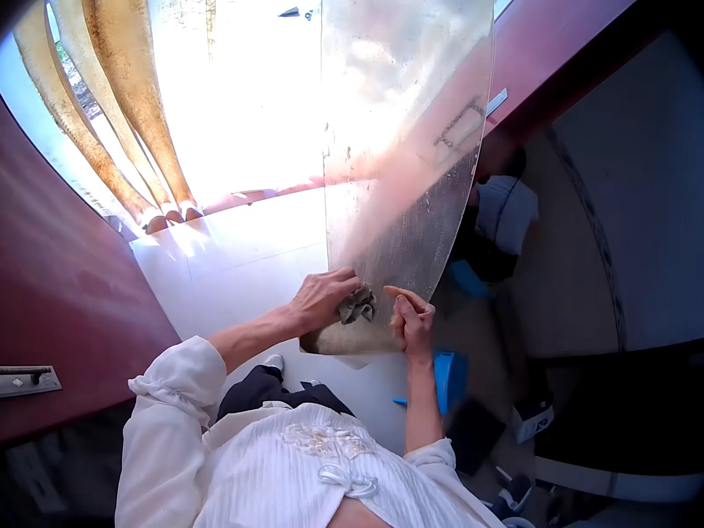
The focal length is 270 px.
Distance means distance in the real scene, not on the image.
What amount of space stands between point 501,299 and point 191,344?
5.640 ft

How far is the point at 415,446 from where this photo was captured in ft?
1.194

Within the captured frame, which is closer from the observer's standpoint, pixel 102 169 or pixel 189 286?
pixel 102 169

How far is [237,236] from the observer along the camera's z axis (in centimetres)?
145.5

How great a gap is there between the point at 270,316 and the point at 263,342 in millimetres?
43

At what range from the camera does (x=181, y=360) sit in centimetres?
25.4

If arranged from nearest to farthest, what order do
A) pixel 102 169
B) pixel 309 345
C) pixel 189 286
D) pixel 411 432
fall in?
pixel 411 432 → pixel 309 345 → pixel 102 169 → pixel 189 286

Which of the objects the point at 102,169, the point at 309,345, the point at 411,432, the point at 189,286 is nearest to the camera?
the point at 411,432

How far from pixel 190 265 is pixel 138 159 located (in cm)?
69.4

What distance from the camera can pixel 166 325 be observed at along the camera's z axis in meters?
0.998

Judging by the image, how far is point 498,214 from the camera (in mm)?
1281

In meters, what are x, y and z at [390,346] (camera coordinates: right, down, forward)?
(0.067, 0.142, 0.454)

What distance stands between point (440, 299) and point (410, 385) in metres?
1.259

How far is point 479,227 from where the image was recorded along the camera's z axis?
1341 mm

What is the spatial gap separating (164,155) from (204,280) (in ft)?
2.343

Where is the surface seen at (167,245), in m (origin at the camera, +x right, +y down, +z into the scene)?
(-1.138, -0.134, 1.404)

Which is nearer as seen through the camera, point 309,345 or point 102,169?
point 309,345

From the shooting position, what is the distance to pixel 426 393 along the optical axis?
40.5 centimetres

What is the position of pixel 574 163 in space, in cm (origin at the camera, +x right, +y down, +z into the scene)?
(124.5, -58.3, 105.7)

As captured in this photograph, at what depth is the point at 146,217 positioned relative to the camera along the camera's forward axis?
1.234 metres

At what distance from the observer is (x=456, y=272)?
139.3cm

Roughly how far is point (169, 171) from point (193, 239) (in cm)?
51.0
